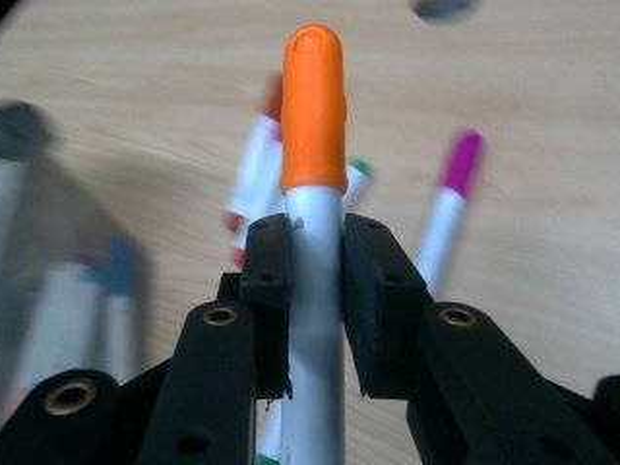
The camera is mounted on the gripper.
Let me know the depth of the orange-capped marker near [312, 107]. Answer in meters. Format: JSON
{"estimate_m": 0.104}

